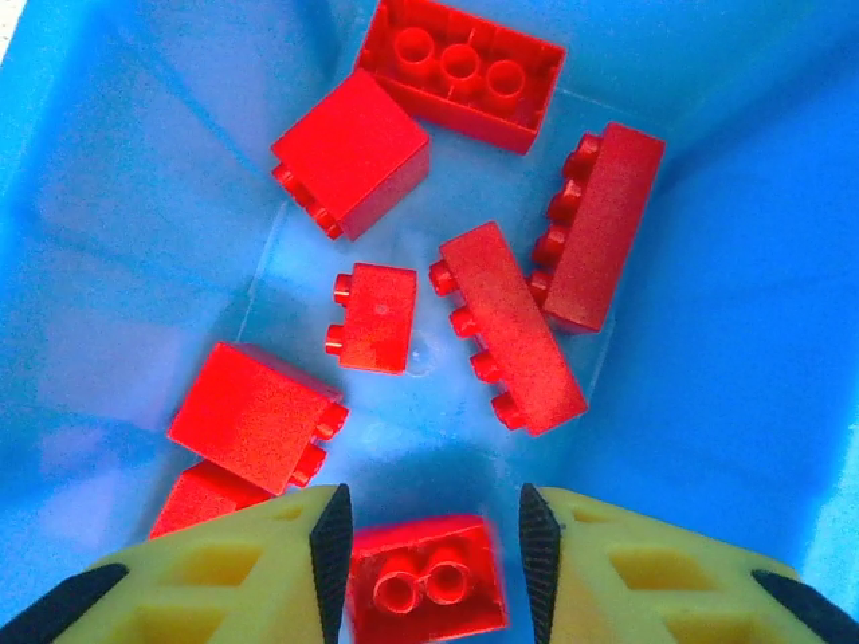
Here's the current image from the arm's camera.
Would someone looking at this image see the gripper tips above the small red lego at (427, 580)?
yes
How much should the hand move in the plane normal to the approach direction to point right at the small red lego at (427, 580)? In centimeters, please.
0.2 centimeters left / 6.5 centimeters down
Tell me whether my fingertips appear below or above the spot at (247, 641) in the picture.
above
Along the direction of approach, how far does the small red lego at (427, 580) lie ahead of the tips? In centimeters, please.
roughly 3.4 centimeters
